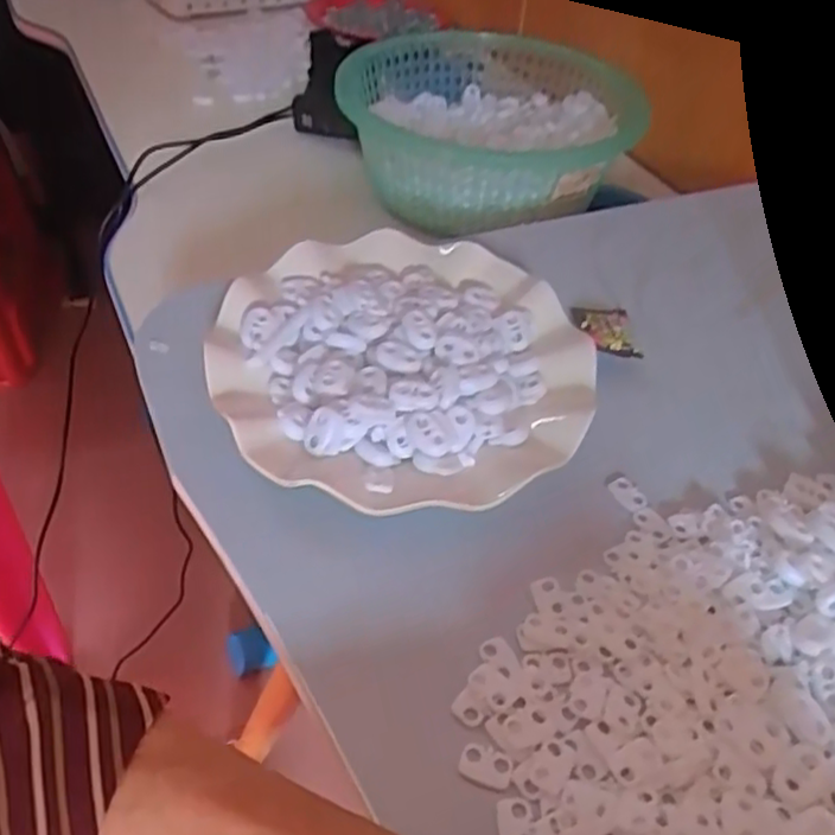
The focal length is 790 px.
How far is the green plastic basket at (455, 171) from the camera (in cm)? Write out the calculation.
Opposite edges: (337, 104), (651, 106)
Physical size ≈ 24.7 cm
Size in pixels = √((651 - 337)² + (106 - 104)²) = 314 px
Depth = focal length × physical size / size in pixels = 790 × 24.7 / 314 = 62.1 cm
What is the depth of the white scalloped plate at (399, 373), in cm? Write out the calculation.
Opposite edges: (205, 373), (597, 373)
Physical size ≈ 18.7 cm
Size in pixels = 597 - 205 = 392 px
Depth = focal length × physical size / size in pixels = 790 × 18.7 / 392 = 37.7 cm
